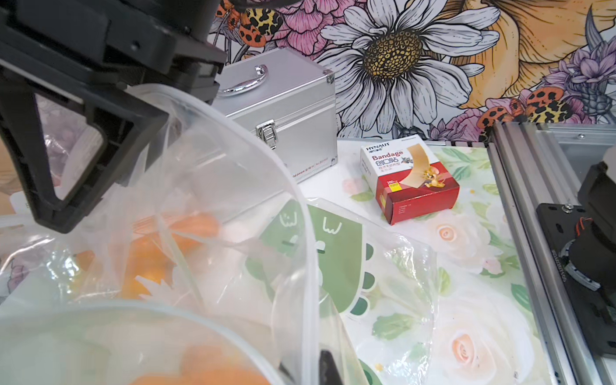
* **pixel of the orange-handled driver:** No orange-handled driver in view
* **camera range to pixel x=518, y=273:** 0.377m
* **estimated 3D distance, pixel x=594, y=72 to the red-and-white bandage box located at x=412, y=181:** 0.378m
